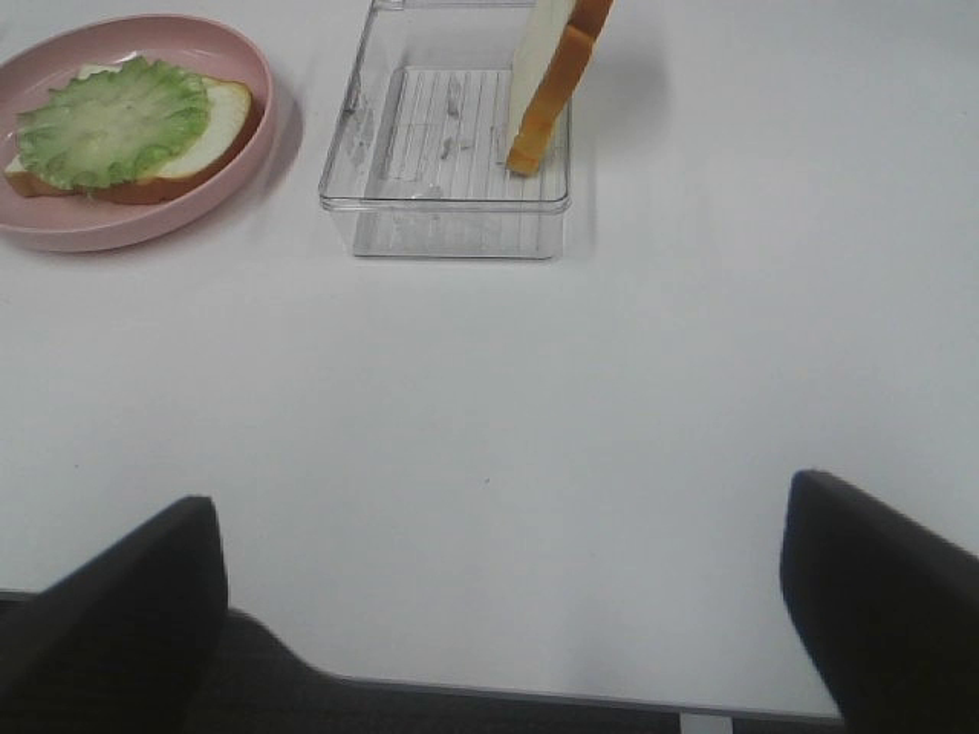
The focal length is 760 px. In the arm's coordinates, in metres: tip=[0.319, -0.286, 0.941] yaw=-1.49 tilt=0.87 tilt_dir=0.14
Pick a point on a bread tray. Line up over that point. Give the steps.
Bread tray: pixel (442, 213)
Spot straight below the gripper: (507, 672)
Error right in the image ≈ -0.030 m
Error up in the image ≈ 0.216 m
Image right, in the arm's axes = (cos(yaw), sin(yaw)) = (cos(-1.49), sin(-1.49)) = (0.081, -0.997)
Image up, in the arm's axes = (-sin(yaw), cos(yaw)) = (0.997, 0.081)
Move = error right * image right + error up * image up = -0.030 * (0.081, -0.997) + 0.216 * (0.997, 0.081) = (0.213, 0.047) m
New position = tip + move = (0.319, -0.286) + (0.213, 0.047) = (0.532, -0.239) m
Length of the move = sqrt(0.213^2 + 0.047^2) = 0.218 m
Lined up before moving (within 0.02 m)? 0.218 >= 0.02, so no
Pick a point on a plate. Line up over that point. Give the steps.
Plate: pixel (231, 182)
Spot straight below the gripper: (507, 672)
Error right in the image ≈ -0.156 m
Error up in the image ≈ 0.264 m
Image right, in the arm's axes = (cos(yaw), sin(yaw)) = (cos(-1.49), sin(-1.49)) = (0.081, -0.997)
Image up, in the arm's axes = (-sin(yaw), cos(yaw)) = (0.997, 0.081)
Move = error right * image right + error up * image up = -0.156 * (0.081, -0.997) + 0.264 * (0.997, 0.081) = (0.251, 0.177) m
New position = tip + move = (0.319, -0.286) + (0.251, 0.177) = (0.570, -0.109) m
Length of the move = sqrt(0.251^2 + 0.177^2) = 0.307 m
Lined up before moving (within 0.02 m)? 0.307 >= 0.02, so no
